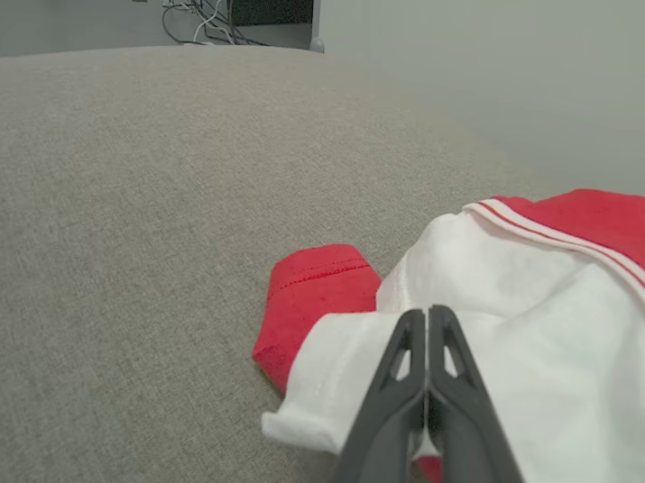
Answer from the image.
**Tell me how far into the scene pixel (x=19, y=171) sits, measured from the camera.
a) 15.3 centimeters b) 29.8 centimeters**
b

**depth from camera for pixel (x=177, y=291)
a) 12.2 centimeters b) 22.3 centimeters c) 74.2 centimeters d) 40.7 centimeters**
b

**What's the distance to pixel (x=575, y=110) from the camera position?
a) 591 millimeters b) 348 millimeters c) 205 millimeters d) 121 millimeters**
a

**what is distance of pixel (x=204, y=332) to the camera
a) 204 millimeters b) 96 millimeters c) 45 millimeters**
a

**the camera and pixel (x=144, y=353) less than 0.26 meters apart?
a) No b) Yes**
b

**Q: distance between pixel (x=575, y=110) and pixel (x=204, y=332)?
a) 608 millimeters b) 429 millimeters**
a

